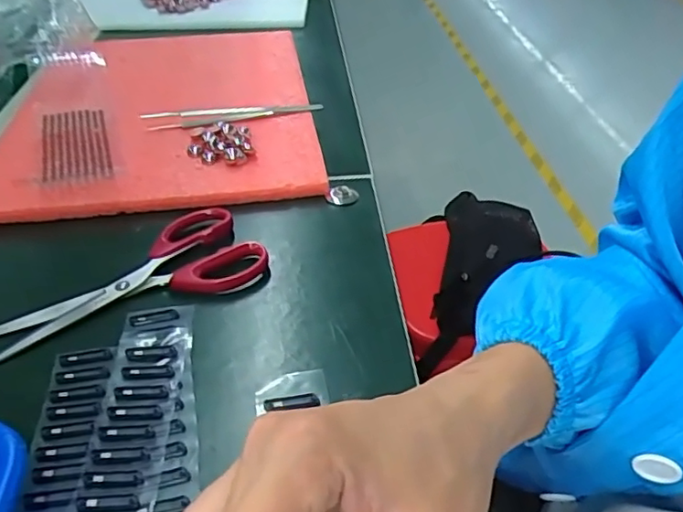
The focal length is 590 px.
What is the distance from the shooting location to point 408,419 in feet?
0.704

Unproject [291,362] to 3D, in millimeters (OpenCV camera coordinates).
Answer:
(-27, 58, 323)

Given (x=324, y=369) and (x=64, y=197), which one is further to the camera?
(x=64, y=197)

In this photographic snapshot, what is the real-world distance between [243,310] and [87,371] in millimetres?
90

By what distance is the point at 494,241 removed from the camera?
2.596 feet

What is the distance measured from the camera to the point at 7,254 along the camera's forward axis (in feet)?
1.314

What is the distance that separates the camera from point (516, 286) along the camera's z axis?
0.985ft

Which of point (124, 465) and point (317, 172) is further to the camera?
point (317, 172)

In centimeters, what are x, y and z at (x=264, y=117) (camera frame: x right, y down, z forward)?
(-6.8, -12.2, 52.6)

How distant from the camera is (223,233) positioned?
0.405 metres

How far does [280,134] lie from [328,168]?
5.9 centimetres

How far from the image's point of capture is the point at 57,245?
41.4cm

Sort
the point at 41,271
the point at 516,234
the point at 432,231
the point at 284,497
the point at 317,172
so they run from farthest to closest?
the point at 432,231, the point at 516,234, the point at 317,172, the point at 41,271, the point at 284,497

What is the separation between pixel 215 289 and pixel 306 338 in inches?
2.74

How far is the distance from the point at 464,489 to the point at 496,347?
0.091 metres

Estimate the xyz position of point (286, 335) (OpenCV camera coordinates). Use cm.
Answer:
(-3.1, 4.5, 33.8)

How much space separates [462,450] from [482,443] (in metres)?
0.013

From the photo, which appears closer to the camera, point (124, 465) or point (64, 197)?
point (124, 465)

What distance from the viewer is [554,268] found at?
29.6cm

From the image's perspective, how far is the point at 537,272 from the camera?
299 millimetres

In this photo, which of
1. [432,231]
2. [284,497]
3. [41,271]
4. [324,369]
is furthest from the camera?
[432,231]

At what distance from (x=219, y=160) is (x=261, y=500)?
330mm

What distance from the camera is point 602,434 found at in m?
0.275
